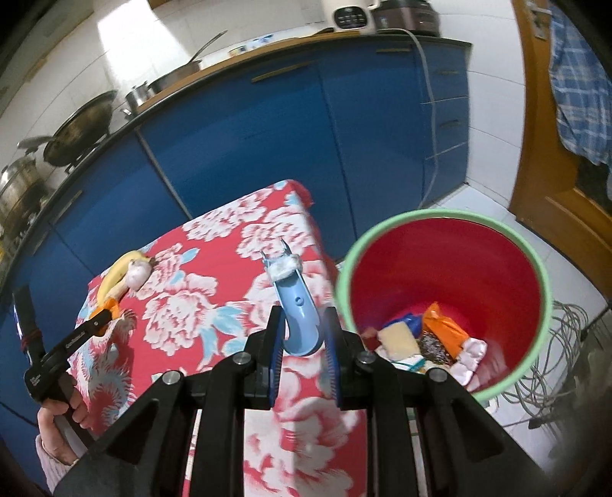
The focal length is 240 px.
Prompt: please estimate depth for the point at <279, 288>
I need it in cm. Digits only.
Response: 13.3

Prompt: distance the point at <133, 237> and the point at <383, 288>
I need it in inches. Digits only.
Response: 24.4

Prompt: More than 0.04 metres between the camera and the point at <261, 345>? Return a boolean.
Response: true

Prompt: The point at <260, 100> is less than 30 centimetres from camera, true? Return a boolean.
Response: false

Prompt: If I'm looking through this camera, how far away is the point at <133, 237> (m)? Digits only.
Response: 0.518

